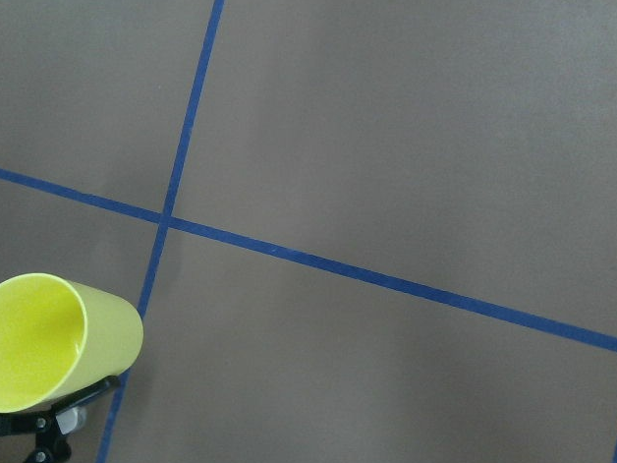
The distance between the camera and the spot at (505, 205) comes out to 345 mm.
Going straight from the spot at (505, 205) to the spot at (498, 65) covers 111 mm.
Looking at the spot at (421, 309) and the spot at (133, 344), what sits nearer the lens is the spot at (133, 344).
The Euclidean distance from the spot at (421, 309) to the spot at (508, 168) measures 127 mm.
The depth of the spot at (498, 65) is 353 mm.
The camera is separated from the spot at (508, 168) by 346 mm.
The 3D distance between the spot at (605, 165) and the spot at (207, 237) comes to 321 mm.
